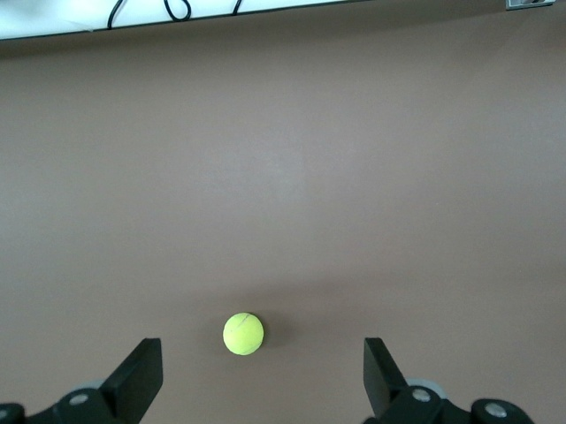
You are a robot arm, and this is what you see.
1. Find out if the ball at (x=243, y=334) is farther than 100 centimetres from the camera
No.
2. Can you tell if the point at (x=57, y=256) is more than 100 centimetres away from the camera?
No.
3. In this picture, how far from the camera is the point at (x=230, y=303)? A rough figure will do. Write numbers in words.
Fifty-nine centimetres.
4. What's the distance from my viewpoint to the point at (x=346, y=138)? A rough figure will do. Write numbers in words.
Fifty-eight centimetres.
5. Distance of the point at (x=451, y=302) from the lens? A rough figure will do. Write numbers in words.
Fifty-eight centimetres.
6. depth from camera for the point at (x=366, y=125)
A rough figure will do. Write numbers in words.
Fifty-eight centimetres.
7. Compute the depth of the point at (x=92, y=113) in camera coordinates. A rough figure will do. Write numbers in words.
Fifty-eight centimetres.
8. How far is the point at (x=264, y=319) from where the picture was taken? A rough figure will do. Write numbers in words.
Fifty-nine centimetres.
